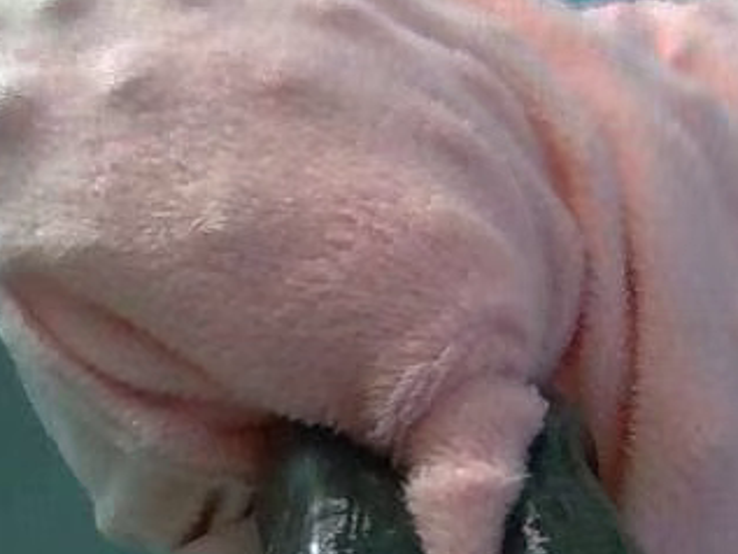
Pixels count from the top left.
**I want to know how far the point at (133, 448) is from the camera.**
It's roughly 0.101m from the lens.

**closer to camera: the point at (285, 261) or the point at (1, 89)?**
It's the point at (285, 261).

**What's the range from the camera to the point at (306, 275)?**
That's 0.084m.

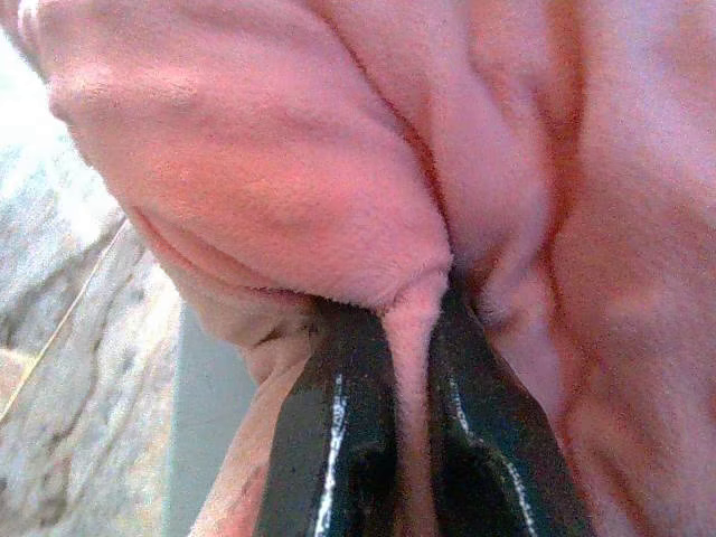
**I want to know how far the point at (68, 375) is from the camera.**
It's roughly 0.443m from the lens.

**closer to camera: the point at (86, 363) or the point at (693, 33)?**
It's the point at (693, 33).

**What's the range from the camera to the point at (578, 165)?**
That's 0.070m.

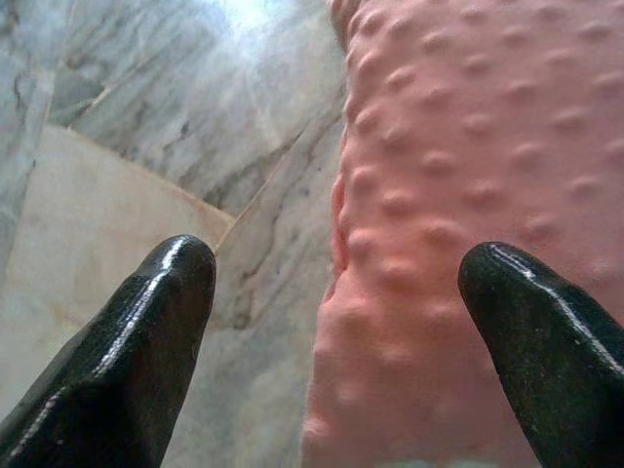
**I want to know how far the point at (361, 229) is from the camera.**
It's roughly 0.142m from the lens.

**closer to camera: the point at (421, 81) or the point at (165, 300)?**
It's the point at (165, 300).

**What's the range from the camera to the point at (357, 378)?**
That's 0.120m.

